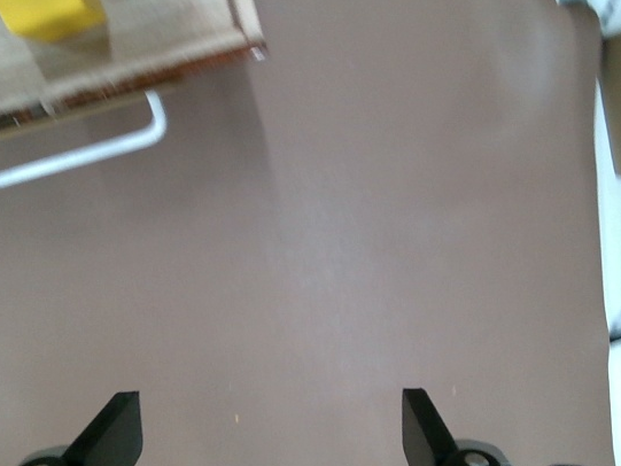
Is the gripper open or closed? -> It is open.
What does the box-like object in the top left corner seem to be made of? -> It seems to be made of wood.
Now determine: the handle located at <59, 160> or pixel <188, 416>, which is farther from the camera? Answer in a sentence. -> Between the handle located at <59, 160> and pixel <188, 416>, the object deeper in the scene is pixel <188, 416>.
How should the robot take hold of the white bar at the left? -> Grip across its straight section.
